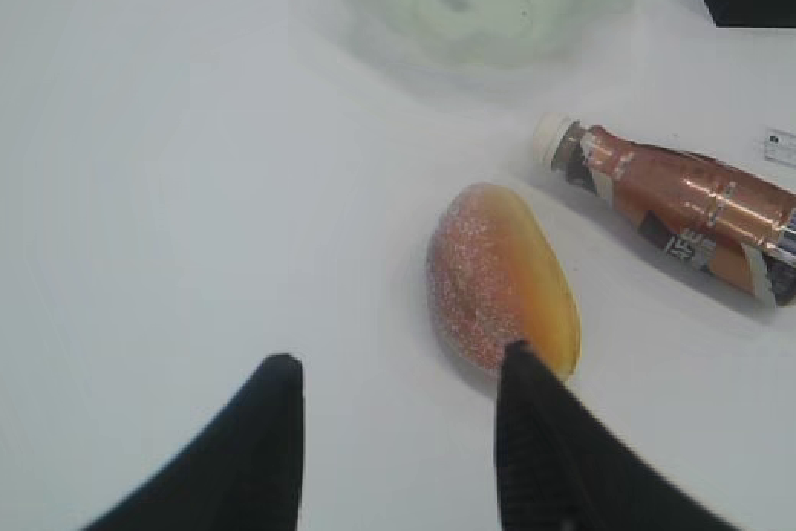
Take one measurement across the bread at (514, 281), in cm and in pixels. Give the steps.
Physical span ≈ 6.8 cm
Edges: (427, 281), (567, 281)
Apparent span = 567 − 427 = 140 px
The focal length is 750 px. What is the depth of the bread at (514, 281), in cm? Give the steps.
Distance from the camera = focal length × physical span / apparent span = 750 × 6.8 / 140 = 36.4 cm
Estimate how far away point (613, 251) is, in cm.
43.7
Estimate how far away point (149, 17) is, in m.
0.545
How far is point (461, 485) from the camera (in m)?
0.349
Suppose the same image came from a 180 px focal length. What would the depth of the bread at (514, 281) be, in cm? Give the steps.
Distance from the camera = focal length × physical span / apparent span = 180 × 6.8 / 140 = 8.7 cm
